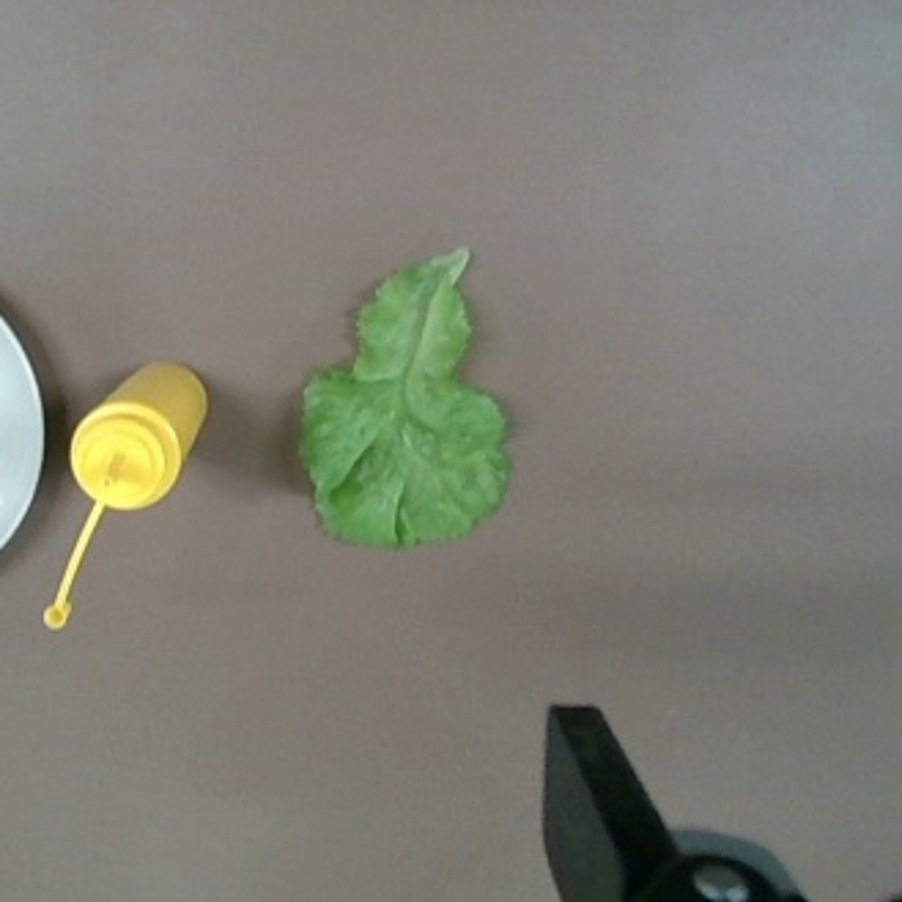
### Could you work out how far sideways the hand has to go to line up with the lettuce at (x=404, y=420)? Answer in cm.
right 6.4

### What's the depth of the lettuce at (x=404, y=420) in this frame? Answer in cm. Number only.
57.9

